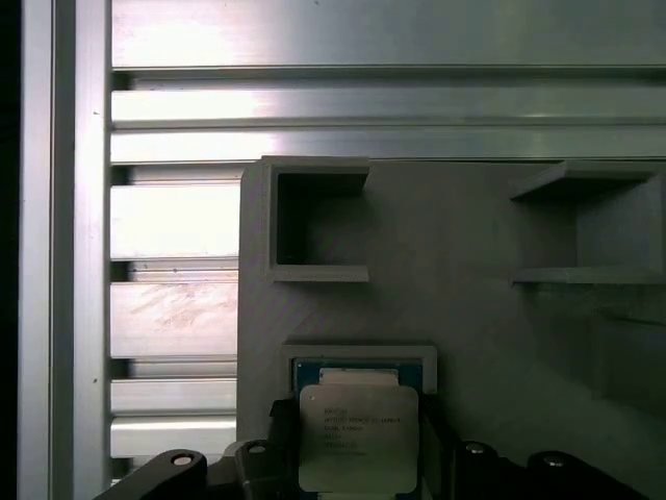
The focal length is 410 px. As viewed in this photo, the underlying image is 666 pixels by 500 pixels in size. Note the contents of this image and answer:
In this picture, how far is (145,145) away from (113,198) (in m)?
0.026

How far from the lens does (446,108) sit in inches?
6.86

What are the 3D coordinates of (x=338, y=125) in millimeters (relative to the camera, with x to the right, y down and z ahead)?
(3, -54, 173)

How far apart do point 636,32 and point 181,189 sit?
205 millimetres

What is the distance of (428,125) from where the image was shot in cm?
17.4

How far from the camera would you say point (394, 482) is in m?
0.145

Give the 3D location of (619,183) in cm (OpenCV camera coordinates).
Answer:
(9.6, -2.3, 13.6)

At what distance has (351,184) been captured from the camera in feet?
0.474

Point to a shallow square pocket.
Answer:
(358,354)

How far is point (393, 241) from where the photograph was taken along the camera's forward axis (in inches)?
6.52

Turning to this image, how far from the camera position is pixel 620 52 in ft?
0.575

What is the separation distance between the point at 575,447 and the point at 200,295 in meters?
0.163

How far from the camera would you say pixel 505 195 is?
16.7 centimetres

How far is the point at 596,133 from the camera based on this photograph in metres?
0.174

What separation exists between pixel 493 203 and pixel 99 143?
165 mm
